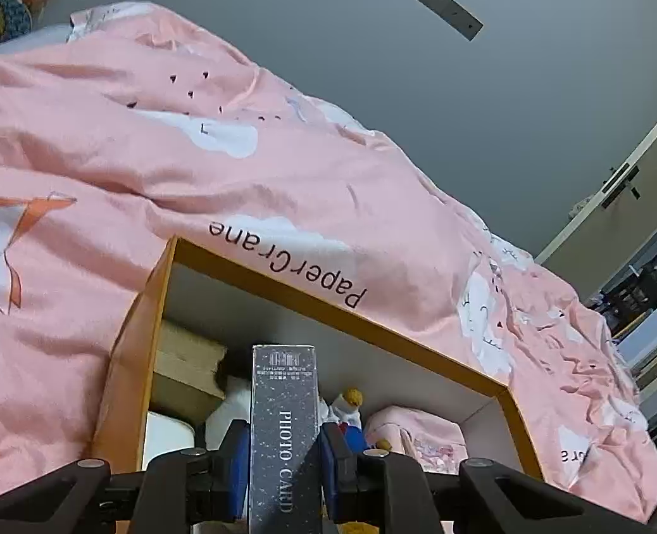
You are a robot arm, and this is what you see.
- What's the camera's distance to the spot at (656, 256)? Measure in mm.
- From where the picture was taken, the spot at (656, 256) is about 4064 mm away.
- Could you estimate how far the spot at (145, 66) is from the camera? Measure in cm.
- Along the camera's viewing axis, the spot at (145, 66) is 54.7 cm out.
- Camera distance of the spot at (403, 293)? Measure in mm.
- Relative to the camera, the spot at (403, 293) sits at a depth of 510 mm.
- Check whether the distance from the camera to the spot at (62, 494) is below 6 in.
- Yes.
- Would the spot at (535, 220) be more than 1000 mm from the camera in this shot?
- Yes.
